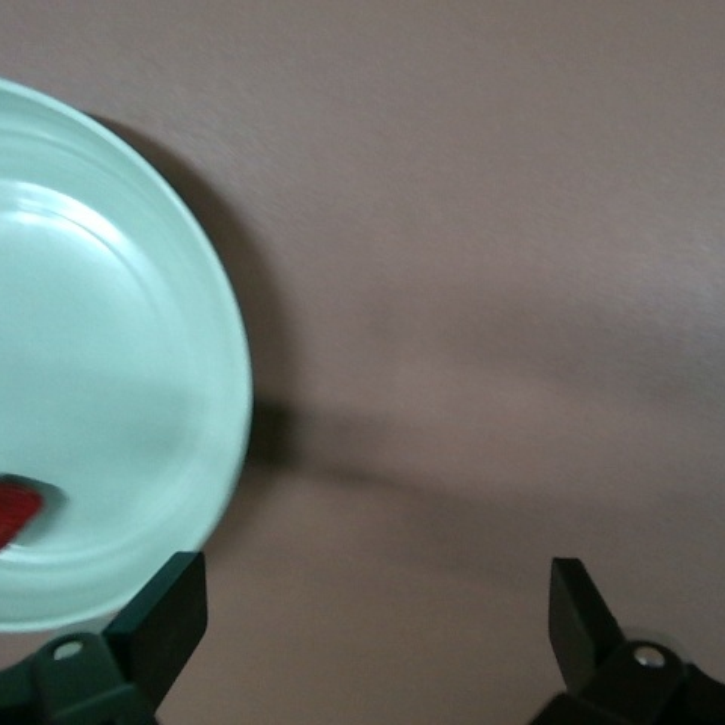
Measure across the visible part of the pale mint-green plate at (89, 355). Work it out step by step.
Actual size: about 18.1 cm
Edges: (89, 120), (89, 618)
Apparent size = 618 - 120 = 498 px
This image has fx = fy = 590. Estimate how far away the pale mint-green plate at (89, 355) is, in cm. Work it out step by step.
Distance = focal length * actual size / apparent size = 590 * 18.1 / 498 = 21.4 cm
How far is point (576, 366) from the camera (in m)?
0.226
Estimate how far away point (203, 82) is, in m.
0.208
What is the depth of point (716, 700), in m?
0.100
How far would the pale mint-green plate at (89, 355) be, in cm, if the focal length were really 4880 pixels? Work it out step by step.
Distance = focal length * actual size / apparent size = 4880 * 18.1 / 498 = 177.4 cm
